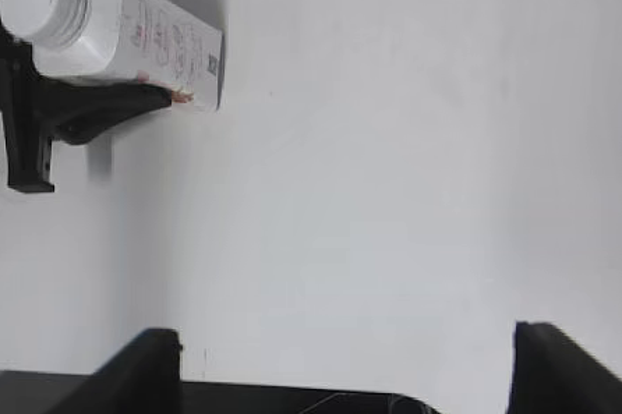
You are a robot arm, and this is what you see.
the bottle L-R distance from jaws:
109 millimetres left.
the bottle range from camera:
337 millimetres.
vertical aim offset for the bottle, gripper frame:
28 millimetres up.
